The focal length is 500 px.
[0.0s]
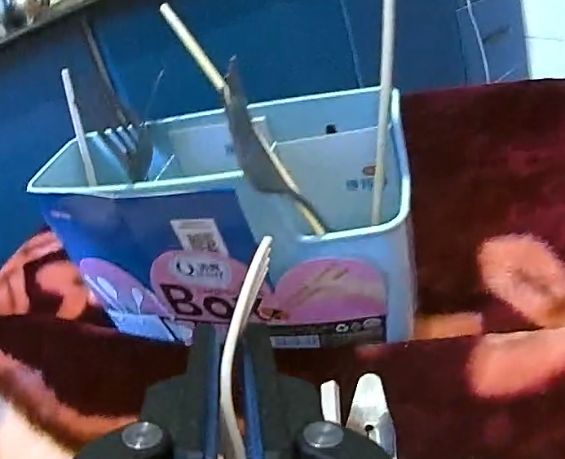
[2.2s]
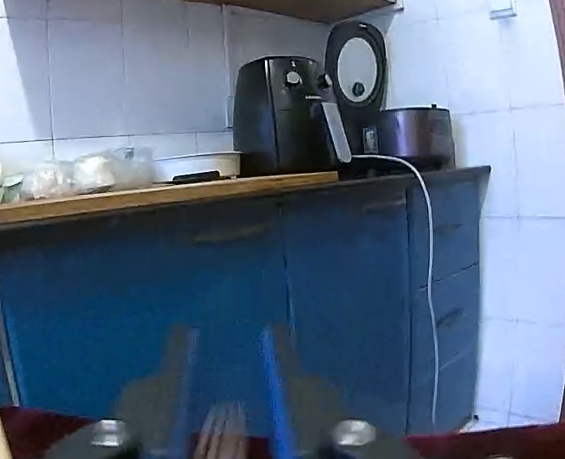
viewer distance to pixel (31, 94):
99.0 centimetres.
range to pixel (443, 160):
129.3 centimetres.
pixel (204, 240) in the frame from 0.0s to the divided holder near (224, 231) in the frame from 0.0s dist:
1.2 centimetres.
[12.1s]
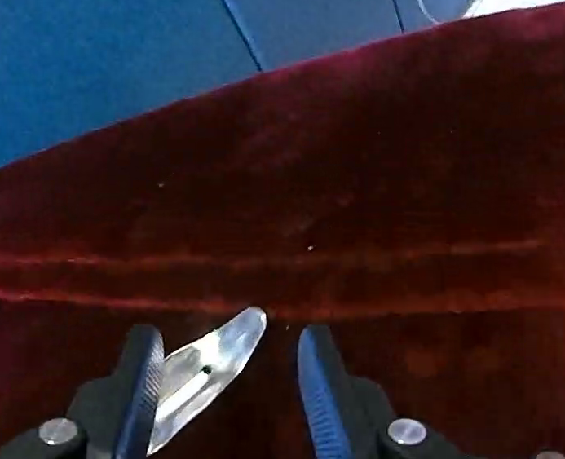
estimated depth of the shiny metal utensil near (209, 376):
14.9 centimetres.
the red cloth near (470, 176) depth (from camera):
16.0 centimetres.
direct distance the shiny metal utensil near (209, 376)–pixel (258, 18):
67.7 centimetres.
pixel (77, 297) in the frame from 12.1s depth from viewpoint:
20.0 centimetres.
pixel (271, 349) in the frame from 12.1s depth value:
15.2 centimetres.
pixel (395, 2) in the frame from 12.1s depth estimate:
95.0 centimetres.
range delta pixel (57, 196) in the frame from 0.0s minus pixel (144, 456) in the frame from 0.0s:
14.7 centimetres.
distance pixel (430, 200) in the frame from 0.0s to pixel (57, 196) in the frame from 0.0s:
23.8 centimetres.
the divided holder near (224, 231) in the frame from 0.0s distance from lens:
20.4 centimetres.
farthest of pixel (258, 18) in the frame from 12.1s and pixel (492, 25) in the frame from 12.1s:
Pixel (258, 18) in the frame from 12.1s.
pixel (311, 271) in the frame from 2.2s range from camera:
88.2 centimetres.
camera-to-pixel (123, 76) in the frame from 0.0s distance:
67.3 centimetres.
